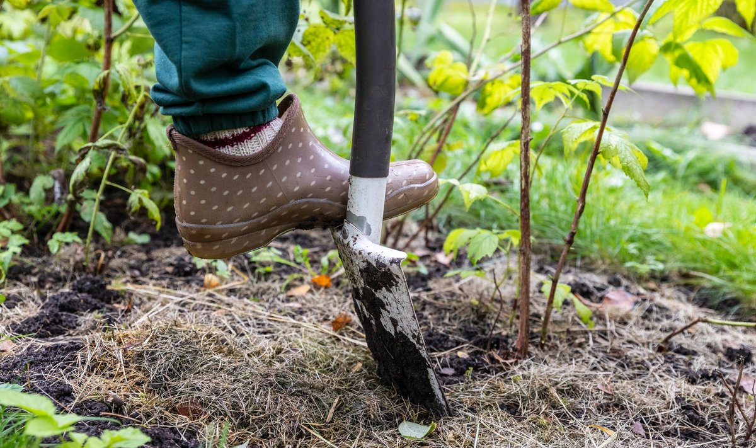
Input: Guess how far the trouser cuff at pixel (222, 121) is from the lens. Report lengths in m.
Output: 0.827
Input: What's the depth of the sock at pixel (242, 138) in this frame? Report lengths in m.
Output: 0.847
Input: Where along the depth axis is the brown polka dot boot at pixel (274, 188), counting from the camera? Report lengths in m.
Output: 0.867
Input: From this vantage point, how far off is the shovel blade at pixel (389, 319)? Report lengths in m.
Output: 0.871
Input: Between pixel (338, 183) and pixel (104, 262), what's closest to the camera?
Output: pixel (338, 183)
